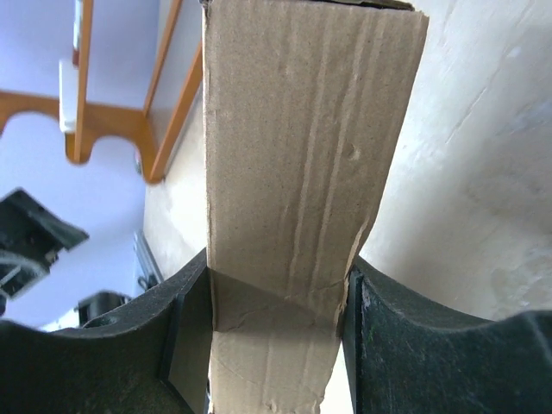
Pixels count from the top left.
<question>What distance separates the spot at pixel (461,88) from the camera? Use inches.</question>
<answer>7.3 in</answer>
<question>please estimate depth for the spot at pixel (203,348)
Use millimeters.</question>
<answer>115 mm</answer>
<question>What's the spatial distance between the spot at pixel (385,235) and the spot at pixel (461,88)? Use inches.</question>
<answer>4.0 in</answer>
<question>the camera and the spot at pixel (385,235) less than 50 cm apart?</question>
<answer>yep</answer>
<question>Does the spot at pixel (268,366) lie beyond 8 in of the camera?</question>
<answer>nope</answer>
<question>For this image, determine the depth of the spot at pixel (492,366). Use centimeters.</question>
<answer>4.7 cm</answer>
